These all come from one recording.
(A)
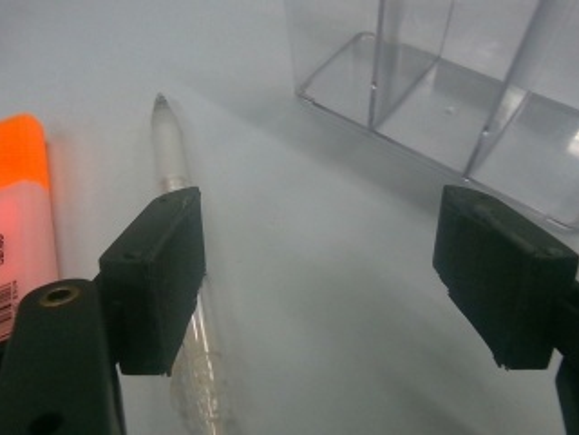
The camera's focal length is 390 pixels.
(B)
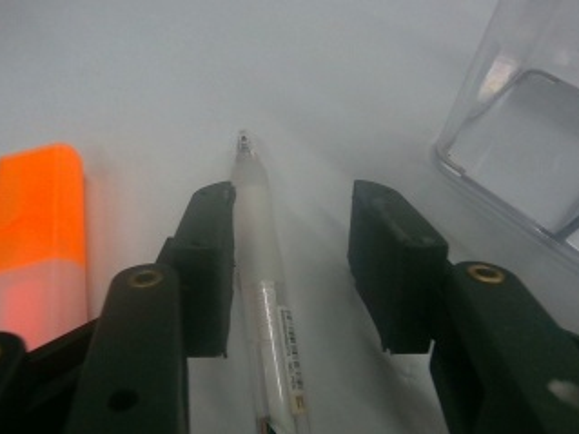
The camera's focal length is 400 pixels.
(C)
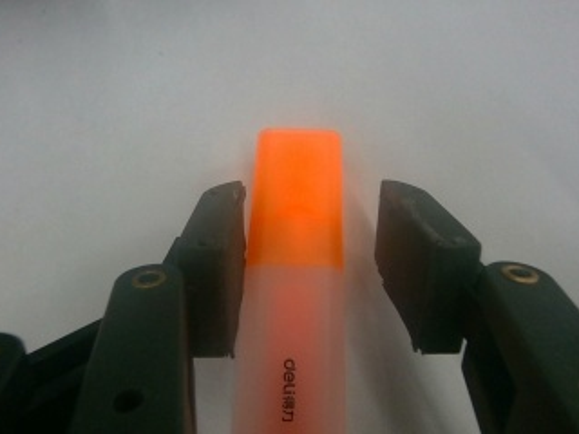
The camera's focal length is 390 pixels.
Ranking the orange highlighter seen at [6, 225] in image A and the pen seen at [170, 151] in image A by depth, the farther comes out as the pen.
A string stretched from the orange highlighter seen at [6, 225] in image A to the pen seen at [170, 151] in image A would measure 64 mm.
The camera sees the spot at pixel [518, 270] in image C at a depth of 71 mm.
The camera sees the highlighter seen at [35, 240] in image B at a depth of 100 mm.
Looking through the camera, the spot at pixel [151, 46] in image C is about 143 mm away.
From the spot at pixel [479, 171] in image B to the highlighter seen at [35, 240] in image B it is 129 mm.
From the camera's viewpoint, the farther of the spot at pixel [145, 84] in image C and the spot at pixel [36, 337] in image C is the spot at pixel [145, 84] in image C.
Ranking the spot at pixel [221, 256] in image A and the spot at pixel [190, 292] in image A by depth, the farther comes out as the spot at pixel [221, 256] in image A.
